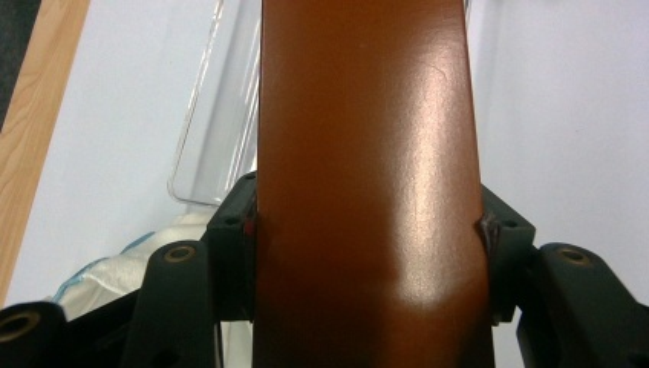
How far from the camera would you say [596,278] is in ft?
0.204

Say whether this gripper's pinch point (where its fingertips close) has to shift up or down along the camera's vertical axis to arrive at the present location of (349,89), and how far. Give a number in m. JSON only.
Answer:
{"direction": "up", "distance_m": 0.032}

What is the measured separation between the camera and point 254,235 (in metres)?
0.081

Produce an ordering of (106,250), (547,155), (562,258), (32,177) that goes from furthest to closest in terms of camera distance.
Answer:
(32,177), (106,250), (547,155), (562,258)

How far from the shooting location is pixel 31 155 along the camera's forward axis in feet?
1.072

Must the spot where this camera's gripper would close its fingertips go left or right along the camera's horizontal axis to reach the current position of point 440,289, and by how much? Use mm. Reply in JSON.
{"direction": "right", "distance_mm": 17}

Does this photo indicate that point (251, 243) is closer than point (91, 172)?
Yes

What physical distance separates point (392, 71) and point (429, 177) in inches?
1.16

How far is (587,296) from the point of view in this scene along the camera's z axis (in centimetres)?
5.8

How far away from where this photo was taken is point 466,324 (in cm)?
7.5

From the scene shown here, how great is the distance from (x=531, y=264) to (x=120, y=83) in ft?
1.160

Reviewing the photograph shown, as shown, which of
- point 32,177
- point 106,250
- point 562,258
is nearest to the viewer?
point 562,258

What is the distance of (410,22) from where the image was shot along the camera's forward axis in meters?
0.089

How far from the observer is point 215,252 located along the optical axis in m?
0.074

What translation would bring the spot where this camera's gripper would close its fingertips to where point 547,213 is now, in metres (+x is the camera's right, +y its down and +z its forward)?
(0.148, 0.013, 0.120)

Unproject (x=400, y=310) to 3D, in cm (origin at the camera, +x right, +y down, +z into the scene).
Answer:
(1.7, 2.9, 7.6)

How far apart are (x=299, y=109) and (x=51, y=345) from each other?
6.8 cm

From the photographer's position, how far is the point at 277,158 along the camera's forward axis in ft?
0.277

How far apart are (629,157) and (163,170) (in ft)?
1.178

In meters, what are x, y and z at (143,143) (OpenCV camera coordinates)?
(-0.162, -0.037, 0.295)

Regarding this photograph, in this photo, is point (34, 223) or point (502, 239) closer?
point (502, 239)

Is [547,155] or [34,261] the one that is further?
[34,261]

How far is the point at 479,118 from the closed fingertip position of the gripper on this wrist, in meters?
0.185

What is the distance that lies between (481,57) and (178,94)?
0.258 meters

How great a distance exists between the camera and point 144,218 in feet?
0.928

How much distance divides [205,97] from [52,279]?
0.207m

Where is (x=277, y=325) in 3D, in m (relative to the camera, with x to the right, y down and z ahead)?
(-0.011, 0.033, 0.077)
